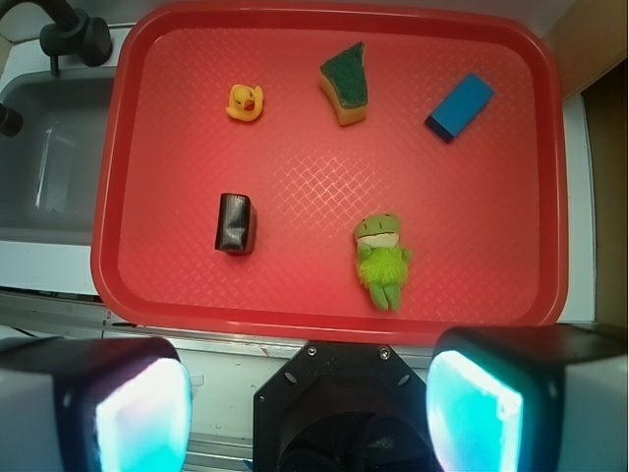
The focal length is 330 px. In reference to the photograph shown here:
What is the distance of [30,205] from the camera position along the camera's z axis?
32.4 cm

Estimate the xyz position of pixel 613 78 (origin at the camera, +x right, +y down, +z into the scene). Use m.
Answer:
(0.292, -0.151, 0.258)

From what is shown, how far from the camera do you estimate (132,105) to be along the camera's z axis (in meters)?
0.30

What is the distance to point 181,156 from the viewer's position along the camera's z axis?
301 millimetres

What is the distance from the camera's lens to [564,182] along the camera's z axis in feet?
0.88

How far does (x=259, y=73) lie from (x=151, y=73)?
0.11m

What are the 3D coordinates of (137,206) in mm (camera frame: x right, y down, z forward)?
(-151, -32, 298)

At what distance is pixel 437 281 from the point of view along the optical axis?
281 mm

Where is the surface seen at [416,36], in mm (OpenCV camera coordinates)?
(115, -199, 304)

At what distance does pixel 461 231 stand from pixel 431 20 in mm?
202

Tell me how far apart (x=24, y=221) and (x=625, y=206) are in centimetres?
58.7

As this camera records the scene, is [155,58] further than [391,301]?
Yes

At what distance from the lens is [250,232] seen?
0.856 ft

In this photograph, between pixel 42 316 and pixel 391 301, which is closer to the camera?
pixel 391 301

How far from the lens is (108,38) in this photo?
0.32 metres

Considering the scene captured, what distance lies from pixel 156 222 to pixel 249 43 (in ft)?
0.64

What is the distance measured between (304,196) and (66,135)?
0.27m

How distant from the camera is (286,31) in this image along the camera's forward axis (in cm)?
31.0

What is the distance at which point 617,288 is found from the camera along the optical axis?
0.26m

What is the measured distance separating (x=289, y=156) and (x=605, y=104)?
0.31 meters
